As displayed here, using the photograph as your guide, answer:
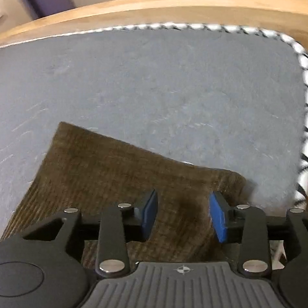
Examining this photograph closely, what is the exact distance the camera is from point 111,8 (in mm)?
489

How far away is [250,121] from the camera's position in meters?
0.241

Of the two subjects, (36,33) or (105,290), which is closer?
(105,290)

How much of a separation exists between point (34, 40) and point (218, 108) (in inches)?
30.20

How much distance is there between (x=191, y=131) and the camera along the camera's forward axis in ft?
0.857

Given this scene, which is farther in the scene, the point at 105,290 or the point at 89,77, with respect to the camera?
the point at 89,77

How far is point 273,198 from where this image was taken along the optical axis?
0.621 ft

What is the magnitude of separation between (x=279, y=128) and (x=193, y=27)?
257 millimetres

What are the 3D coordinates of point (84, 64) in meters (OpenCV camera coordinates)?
(-0.141, -0.173, 0.446)

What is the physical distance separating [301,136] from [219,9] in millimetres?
256

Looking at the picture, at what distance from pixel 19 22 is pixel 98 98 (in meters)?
1.322

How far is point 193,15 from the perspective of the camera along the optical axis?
0.371 m

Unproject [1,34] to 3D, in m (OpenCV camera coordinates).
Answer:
(-0.875, -0.634, 1.039)

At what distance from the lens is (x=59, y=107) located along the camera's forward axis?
38.9 cm

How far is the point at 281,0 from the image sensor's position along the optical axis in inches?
11.26

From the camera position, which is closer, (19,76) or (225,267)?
(225,267)

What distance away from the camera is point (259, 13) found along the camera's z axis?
0.298 metres

